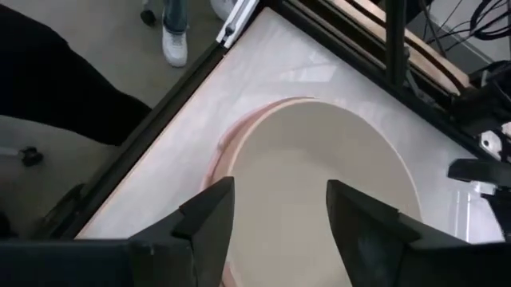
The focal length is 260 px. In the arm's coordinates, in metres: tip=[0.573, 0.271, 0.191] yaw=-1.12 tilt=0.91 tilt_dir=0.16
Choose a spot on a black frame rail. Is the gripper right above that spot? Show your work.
Black frame rail: pixel (160, 119)
Going straight down, the gripper lands at: (211, 239)
Gap right in the image ≈ -0.063 m
Gap up in the image ≈ 0.107 m
Image right, in the arm's axes = (cos(yaw), sin(yaw)) = (cos(-1.12), sin(-1.12)) = (0.436, -0.900)
Image up, in the arm's axes = (-sin(yaw), cos(yaw)) = (0.900, 0.436)
Move = gap right × image right + gap up × image up = -0.063 × (0.436, -0.900) + 0.107 × (0.900, 0.436) = (0.069, 0.103) m
Target = tip + move = (0.573, 0.271) + (0.069, 0.103) = (0.642, 0.374) m
Length of the move = √(0.069² + 0.103²) = 0.124 m
Lined up (within 0.02 m)? 0.124 ≥ 0.02, so no
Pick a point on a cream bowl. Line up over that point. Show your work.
Cream bowl: pixel (327, 167)
Going straight down, the gripper lands at: (211, 239)
Gap right in the image ≈ 0.094 m
Gap up in the image ≈ 0.062 m
Image right, in the arm's axes = (cos(yaw), sin(yaw)) = (cos(-1.12), sin(-1.12)) = (0.436, -0.900)
Image up, in the arm's axes = (-sin(yaw), cos(yaw)) = (0.900, 0.436)
Move = gap right × image right + gap up × image up = 0.094 × (0.436, -0.900) + 0.062 × (0.900, 0.436) = (0.097, -0.058) m
Target = tip + move = (0.573, 0.271) + (0.097, -0.058) = (0.670, 0.213) m
Length of the move = √(0.097² + (-0.058)²) = 0.113 m
Lined up already (within 0.02 m)? 0.113 ≥ 0.02, so no
